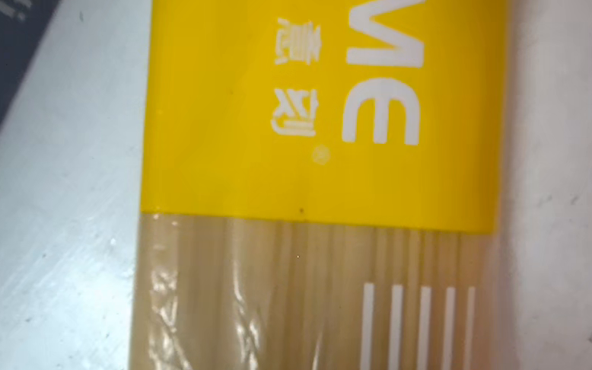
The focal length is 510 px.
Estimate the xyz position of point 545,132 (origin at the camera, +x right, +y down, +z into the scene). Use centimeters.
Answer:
(6.1, -1.2, 12.1)

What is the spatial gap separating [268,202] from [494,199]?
46 mm

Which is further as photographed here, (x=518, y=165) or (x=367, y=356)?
(x=518, y=165)

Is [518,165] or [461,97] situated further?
[518,165]

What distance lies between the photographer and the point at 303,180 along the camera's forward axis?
102 millimetres

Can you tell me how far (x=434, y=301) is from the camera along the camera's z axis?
0.326 feet

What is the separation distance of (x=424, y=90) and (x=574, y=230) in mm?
54

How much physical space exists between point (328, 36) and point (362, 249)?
0.040m

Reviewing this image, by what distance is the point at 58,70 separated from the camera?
5.66 inches

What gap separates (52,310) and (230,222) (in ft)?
0.216

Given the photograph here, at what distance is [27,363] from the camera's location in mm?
140

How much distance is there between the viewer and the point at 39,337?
0.140 meters

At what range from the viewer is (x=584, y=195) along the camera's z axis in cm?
11.8

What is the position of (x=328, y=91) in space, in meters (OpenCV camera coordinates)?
(0.007, -0.017, 0.103)

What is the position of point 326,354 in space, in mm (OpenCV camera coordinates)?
(6, 31, 99)

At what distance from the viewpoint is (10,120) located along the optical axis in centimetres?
14.5

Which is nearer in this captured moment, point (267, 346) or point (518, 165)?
point (267, 346)

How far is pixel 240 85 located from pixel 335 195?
0.029m

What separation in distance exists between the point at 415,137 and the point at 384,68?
1.4 centimetres

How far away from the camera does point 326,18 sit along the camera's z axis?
0.104 m

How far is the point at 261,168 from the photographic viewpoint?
0.104 meters
